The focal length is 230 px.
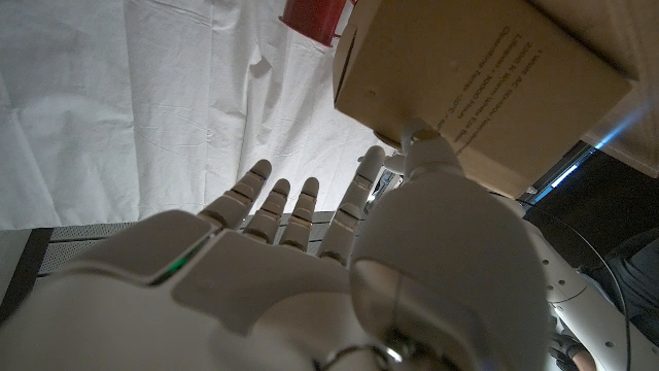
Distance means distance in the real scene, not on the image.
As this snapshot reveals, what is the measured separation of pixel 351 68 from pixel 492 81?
0.264 feet

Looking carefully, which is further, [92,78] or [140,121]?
[140,121]

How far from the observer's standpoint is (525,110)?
0.449ft

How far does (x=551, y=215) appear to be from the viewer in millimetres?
1479

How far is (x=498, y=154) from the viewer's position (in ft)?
0.499

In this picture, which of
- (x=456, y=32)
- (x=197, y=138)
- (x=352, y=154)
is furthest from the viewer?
(x=352, y=154)

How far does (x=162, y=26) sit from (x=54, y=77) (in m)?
0.271

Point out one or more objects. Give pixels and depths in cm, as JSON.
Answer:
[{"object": "box", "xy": [484, 77], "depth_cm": 12.9}]

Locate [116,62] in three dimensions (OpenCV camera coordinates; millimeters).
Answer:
(-518, -296, 568)

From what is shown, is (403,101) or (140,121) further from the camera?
(140,121)

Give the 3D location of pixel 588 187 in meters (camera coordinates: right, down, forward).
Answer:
(1.617, -0.023, 1.402)

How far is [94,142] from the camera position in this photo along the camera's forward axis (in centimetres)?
65.3

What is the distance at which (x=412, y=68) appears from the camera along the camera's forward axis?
12.8cm

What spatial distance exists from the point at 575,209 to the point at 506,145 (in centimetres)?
194.4

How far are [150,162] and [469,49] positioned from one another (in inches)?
35.65

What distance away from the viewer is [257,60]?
702 millimetres

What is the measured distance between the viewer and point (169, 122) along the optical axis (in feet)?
2.298

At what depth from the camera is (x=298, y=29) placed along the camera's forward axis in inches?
12.74
